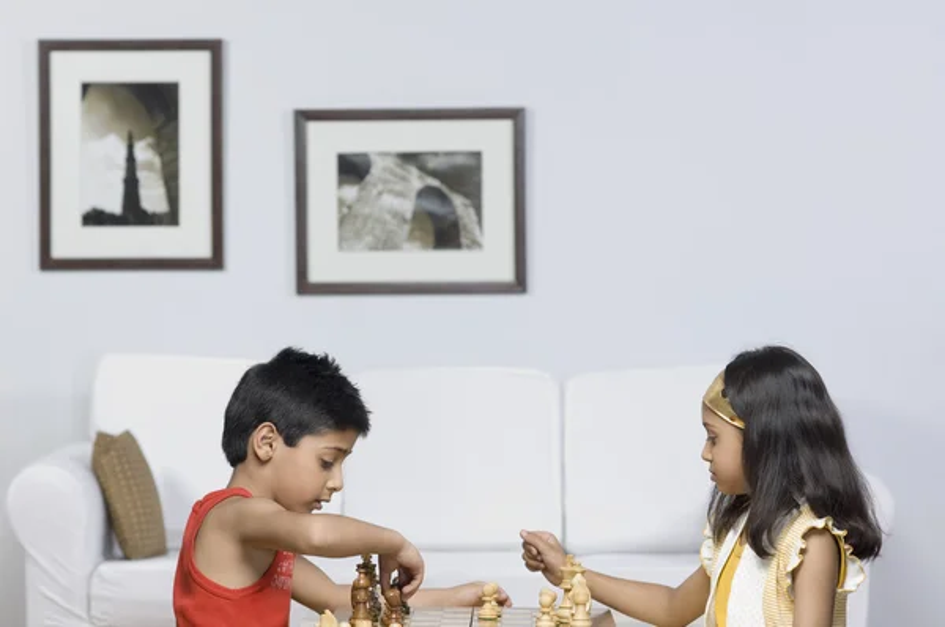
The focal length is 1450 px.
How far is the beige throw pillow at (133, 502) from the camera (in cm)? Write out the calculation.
Endpoints: (104, 431), (146, 559)
Physical span ≈ 38.3 cm
Span in pixels = √((146 − 104)² + (559 − 431)²) = 135 px
Depth = focal length × physical span ÷ span in pixels = 1450 × 38.3 ÷ 135 = 411.4 cm
